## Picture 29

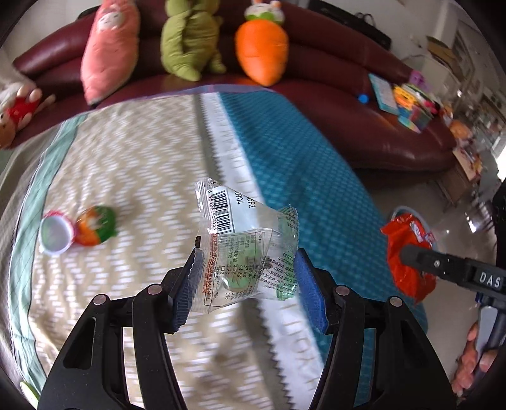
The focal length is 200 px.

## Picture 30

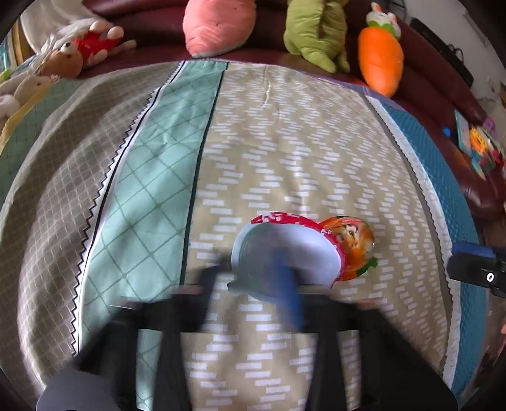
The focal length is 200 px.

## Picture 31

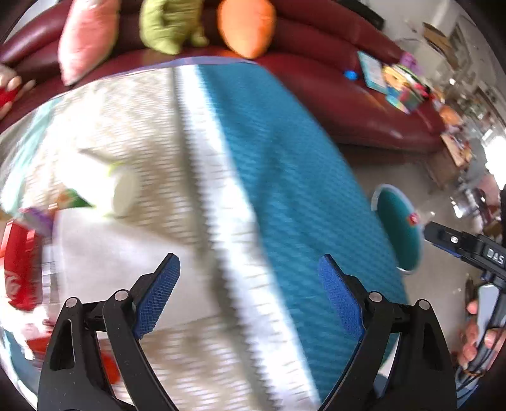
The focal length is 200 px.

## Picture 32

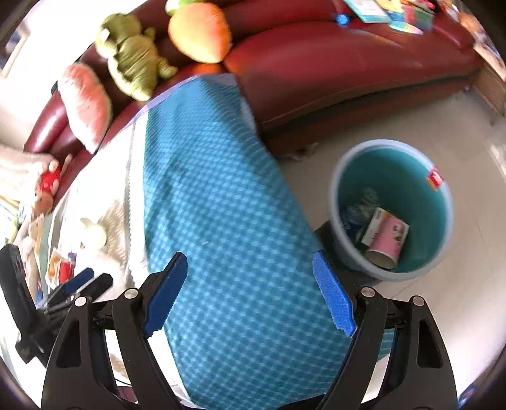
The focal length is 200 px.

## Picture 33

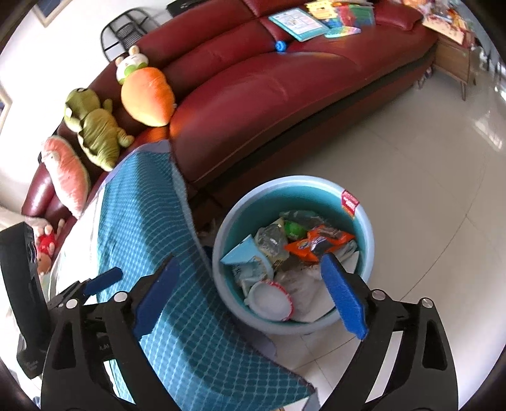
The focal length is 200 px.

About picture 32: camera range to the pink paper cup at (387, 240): 11.5 in
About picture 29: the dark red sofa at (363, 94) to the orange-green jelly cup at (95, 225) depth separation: 31.0 in
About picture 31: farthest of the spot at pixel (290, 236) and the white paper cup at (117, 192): the spot at pixel (290, 236)
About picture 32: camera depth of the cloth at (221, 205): 9.8 in
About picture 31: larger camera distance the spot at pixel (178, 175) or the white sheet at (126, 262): the spot at pixel (178, 175)
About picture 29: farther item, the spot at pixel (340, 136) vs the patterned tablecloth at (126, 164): the spot at pixel (340, 136)
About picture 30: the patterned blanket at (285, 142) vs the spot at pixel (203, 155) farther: the patterned blanket at (285, 142)
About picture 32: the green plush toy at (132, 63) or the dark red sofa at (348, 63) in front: the dark red sofa
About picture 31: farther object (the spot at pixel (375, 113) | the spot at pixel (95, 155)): the spot at pixel (375, 113)
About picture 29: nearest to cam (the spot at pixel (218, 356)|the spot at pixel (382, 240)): the spot at pixel (218, 356)
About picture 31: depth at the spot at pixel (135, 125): 9.3 in
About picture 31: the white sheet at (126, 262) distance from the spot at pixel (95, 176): 3.3 in
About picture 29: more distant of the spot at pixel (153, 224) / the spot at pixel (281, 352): the spot at pixel (153, 224)
